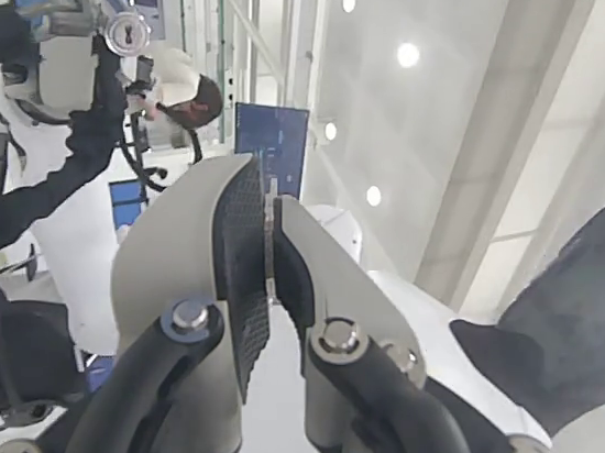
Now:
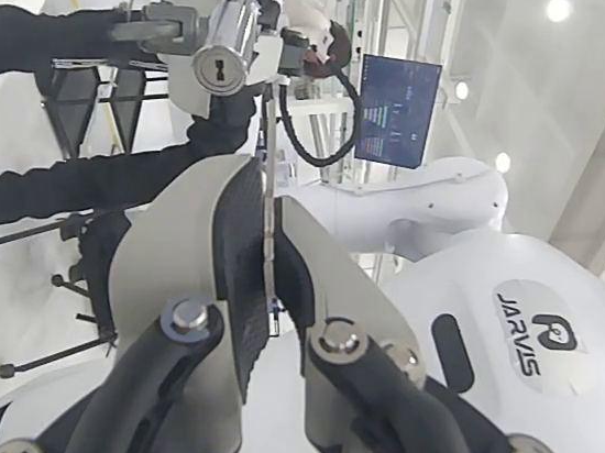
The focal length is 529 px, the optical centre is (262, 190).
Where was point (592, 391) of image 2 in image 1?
hidden
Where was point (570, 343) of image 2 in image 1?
hidden
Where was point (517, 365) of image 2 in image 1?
hidden
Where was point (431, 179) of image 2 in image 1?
hidden
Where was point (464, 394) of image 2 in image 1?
hidden
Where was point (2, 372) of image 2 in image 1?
out of view
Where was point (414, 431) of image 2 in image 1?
on the gripper
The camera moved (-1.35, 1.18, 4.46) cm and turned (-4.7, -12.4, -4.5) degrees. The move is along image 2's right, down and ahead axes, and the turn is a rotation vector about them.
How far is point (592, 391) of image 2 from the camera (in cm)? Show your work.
Same point in image 1: hidden, so can't triangulate
Depth by eye ≈ 37.1 cm
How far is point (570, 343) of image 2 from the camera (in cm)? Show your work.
Same point in image 1: hidden, so can't triangulate
Depth by eye ≈ 39.4 cm
